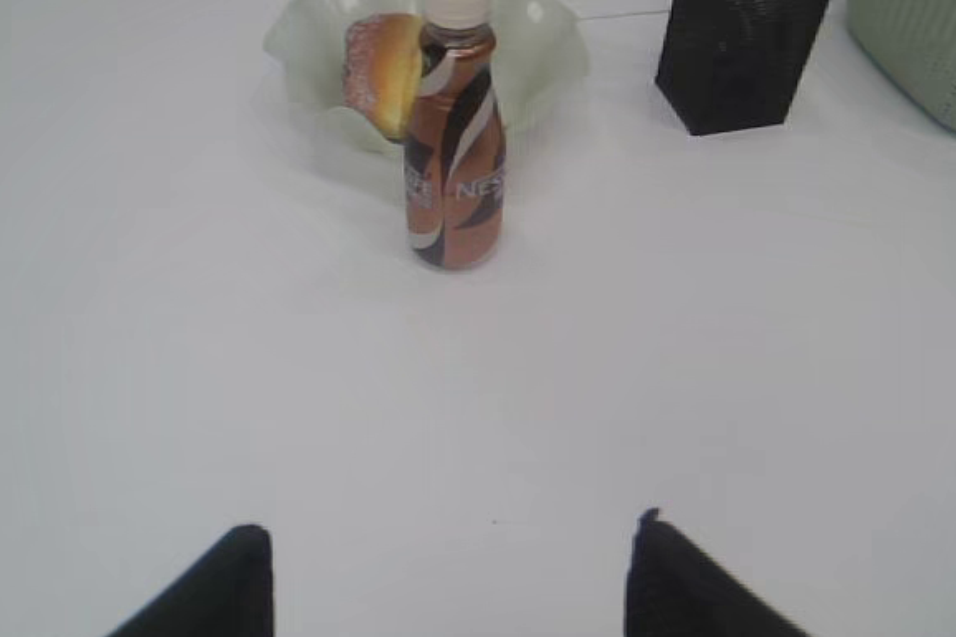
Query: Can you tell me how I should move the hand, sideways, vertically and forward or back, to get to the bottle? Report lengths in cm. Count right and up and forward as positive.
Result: (+0.6, +3.2, +33.7)
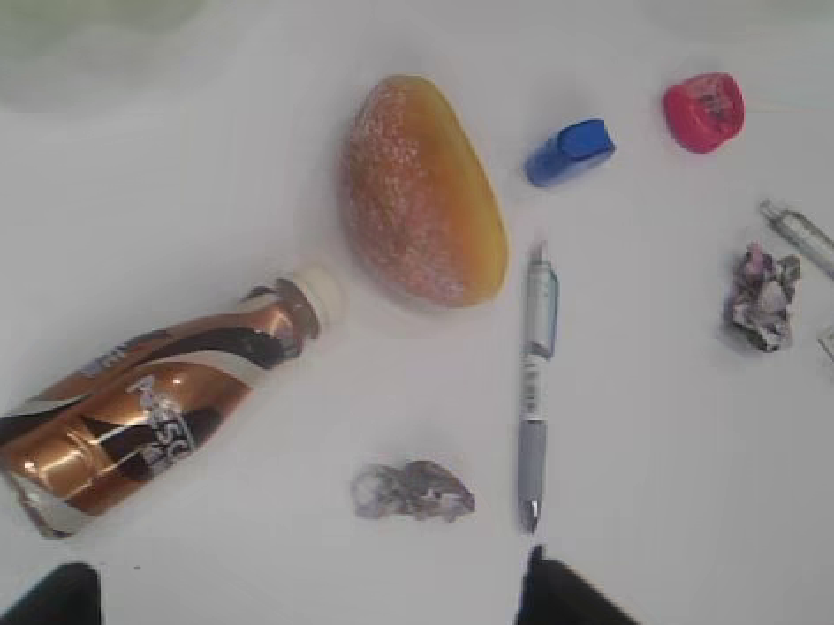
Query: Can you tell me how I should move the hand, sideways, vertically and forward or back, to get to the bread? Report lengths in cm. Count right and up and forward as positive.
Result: (+5.4, +0.5, +28.5)
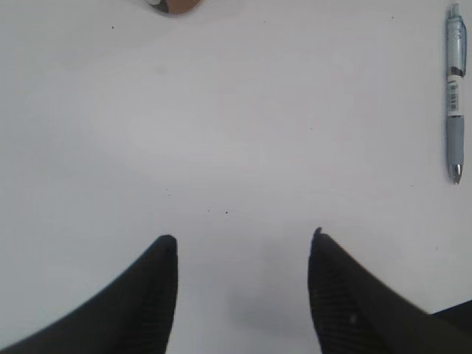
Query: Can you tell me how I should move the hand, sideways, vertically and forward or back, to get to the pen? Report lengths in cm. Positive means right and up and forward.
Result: (+17.9, +7.0, +22.4)
